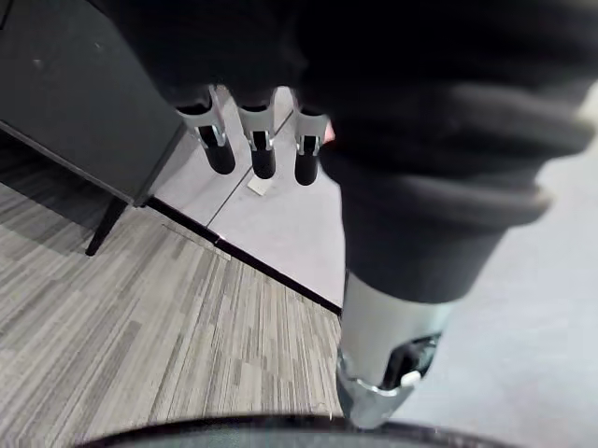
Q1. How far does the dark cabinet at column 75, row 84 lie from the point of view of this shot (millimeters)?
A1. That's 521mm.

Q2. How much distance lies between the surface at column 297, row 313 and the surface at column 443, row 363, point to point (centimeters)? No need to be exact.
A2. About 65cm apart.

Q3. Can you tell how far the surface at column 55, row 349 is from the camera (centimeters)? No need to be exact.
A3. About 60cm from the camera.

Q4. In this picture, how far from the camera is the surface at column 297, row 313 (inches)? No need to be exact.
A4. I'd say 54in.

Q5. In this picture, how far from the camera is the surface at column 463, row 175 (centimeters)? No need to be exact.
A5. Its depth is about 5cm.

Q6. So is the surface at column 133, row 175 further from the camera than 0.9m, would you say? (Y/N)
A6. N

